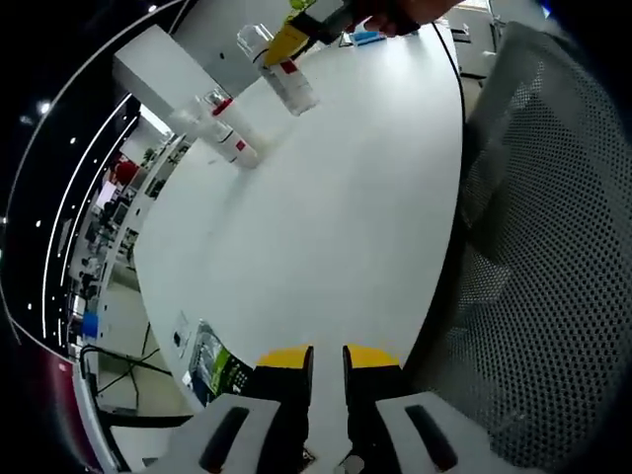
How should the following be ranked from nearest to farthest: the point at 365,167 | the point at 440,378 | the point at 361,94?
the point at 440,378
the point at 365,167
the point at 361,94

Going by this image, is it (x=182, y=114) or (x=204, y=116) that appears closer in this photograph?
(x=182, y=114)

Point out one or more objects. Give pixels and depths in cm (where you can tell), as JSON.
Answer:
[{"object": "white pillar", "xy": [163, 74]}, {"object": "green printed packet", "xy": [214, 367], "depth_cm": 19.9}, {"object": "red-collared pump bottle", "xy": [234, 137], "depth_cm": 29.0}, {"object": "clear-capped tube", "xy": [193, 123]}]

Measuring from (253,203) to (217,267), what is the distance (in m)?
0.11

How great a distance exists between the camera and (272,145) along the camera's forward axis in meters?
0.35

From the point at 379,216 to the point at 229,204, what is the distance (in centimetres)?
25.7

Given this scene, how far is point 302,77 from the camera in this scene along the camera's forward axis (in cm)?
15.4

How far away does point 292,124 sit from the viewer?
0.35 m

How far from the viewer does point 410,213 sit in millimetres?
177

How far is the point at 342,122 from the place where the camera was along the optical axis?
0.28 metres

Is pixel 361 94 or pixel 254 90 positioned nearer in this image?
pixel 361 94

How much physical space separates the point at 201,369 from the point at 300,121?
0.44m

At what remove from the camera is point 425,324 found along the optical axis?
0.450 ft

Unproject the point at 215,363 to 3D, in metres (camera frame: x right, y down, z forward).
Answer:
(-0.134, 0.139, 0.201)

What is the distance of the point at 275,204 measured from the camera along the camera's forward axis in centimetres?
26.5

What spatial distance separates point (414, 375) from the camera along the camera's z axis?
0.13m

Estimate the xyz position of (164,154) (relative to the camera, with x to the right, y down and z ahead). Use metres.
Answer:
(-2.140, -1.265, 1.938)

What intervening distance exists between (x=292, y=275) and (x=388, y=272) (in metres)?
0.09
